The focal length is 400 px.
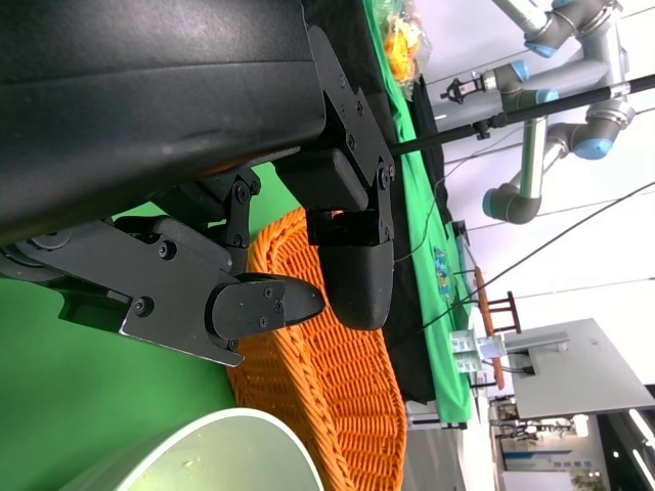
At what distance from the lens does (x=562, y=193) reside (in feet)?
5.852

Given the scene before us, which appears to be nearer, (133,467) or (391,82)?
(133,467)

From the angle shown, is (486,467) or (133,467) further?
(486,467)

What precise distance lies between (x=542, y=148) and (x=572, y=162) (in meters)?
0.540

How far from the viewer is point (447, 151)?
6.181 feet

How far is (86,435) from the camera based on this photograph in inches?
8.31

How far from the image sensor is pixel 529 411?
120.7 cm

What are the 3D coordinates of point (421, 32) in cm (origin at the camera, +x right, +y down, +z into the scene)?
(20.8, -51.6, 95.1)

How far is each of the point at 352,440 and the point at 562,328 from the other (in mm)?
1369

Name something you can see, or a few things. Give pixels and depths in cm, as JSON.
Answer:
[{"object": "basket", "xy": [338, 377], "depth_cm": 46.0}]

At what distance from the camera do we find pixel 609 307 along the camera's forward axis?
1.875 meters

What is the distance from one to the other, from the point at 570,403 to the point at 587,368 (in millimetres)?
171

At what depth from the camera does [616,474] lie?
490.2cm

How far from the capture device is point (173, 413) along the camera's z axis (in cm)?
26.6

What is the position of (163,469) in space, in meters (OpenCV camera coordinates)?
(-0.097, 0.126, 0.223)

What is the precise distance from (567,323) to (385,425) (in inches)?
54.09

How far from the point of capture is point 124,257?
78mm

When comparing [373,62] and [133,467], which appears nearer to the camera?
[133,467]
